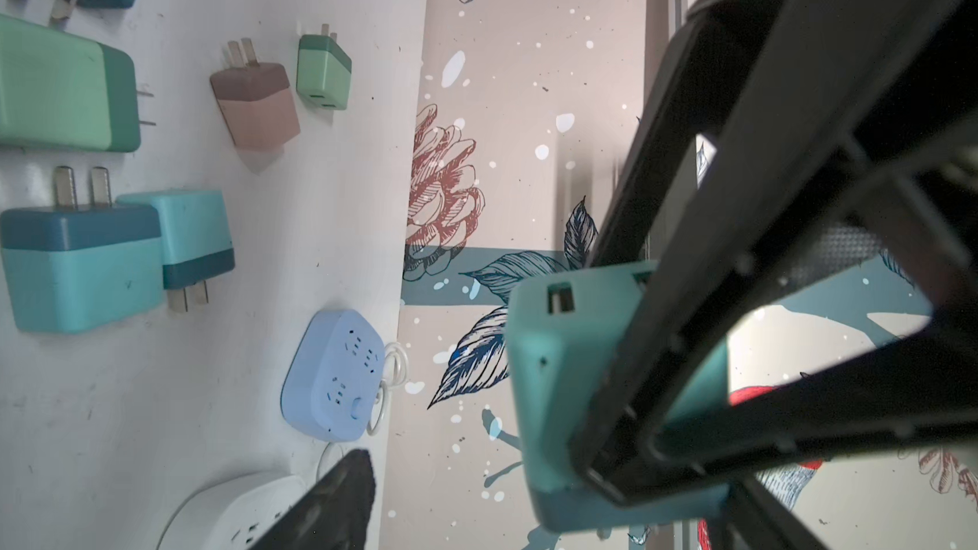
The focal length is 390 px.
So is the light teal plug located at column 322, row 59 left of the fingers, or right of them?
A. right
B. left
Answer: B
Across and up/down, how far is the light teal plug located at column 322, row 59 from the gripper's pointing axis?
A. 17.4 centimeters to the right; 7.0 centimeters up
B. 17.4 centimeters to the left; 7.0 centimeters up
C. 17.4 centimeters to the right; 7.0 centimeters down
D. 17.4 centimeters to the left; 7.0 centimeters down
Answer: B
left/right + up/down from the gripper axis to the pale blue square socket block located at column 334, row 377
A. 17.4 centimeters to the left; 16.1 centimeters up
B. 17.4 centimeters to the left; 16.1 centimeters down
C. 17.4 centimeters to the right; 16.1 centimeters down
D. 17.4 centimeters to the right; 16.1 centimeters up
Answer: B
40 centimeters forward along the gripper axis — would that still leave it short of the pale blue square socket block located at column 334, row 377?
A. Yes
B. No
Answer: B
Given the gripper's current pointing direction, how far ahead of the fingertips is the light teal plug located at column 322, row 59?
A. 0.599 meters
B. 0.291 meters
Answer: B
